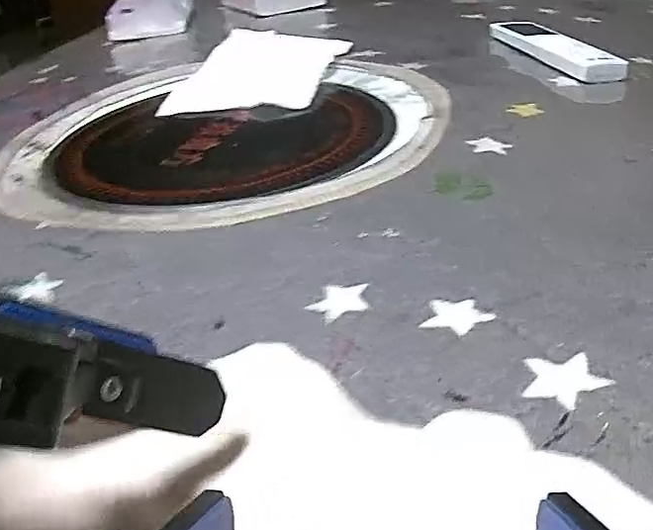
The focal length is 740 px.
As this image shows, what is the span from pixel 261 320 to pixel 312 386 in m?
0.064

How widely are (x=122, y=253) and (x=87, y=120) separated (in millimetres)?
237

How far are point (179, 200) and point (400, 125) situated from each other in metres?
0.153

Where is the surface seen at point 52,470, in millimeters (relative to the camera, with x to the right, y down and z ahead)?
(-80, 58, 198)

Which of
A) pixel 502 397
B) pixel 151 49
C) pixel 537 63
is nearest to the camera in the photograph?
pixel 502 397

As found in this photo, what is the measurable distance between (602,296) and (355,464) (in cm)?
14.2

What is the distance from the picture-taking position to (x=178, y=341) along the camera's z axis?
0.913ft

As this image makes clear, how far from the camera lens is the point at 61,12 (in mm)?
3652

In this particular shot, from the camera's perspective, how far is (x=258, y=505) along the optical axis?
185 millimetres

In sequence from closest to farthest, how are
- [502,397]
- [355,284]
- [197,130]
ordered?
[502,397]
[355,284]
[197,130]

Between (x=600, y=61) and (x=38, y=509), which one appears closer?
(x=38, y=509)

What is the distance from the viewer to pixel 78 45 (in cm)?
78.1

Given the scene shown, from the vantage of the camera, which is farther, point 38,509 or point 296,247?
point 296,247

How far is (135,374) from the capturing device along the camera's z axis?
0.150m

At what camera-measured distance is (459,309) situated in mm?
283

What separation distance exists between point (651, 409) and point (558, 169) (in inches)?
7.70

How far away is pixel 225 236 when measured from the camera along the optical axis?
349mm

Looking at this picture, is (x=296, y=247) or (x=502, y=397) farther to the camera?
(x=296, y=247)

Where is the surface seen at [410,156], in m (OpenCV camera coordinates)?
(0.047, -0.062, 0.416)

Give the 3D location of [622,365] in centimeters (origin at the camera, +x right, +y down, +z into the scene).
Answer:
(10.5, 3.5, 24.5)

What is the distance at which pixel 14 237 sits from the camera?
371 mm

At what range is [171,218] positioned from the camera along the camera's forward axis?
37.8 centimetres

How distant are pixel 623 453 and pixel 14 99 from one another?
1.961 feet
